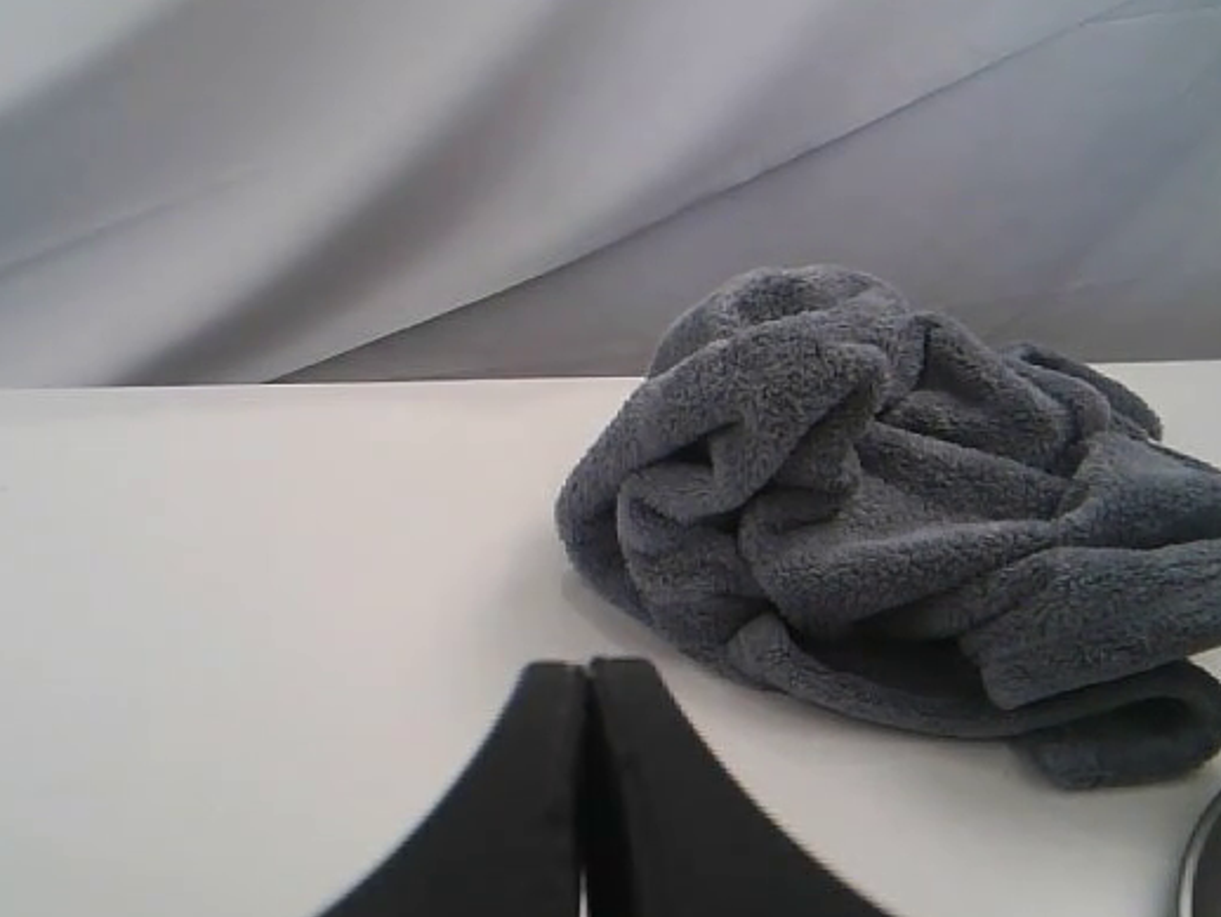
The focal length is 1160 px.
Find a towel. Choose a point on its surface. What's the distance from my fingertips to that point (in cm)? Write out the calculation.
Where the fingertips would meet: at (592, 791), depth ≈ 12.0 cm
Towel: at (934, 498), depth ≈ 43.7 cm
Ahead = object depth − fingertip depth = 43.7 − 12.0 = 31.7 cm
Right of the fingertips ≈ 13.3 cm
Down from the fingertips ≈ -2.6 cm
Distance = √(ahead² + right² + down²) = √(31.7² + 13.3² + (-2.6)²) = 34.5 cm
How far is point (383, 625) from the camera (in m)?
0.477
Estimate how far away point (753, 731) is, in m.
0.411
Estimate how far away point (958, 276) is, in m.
1.146
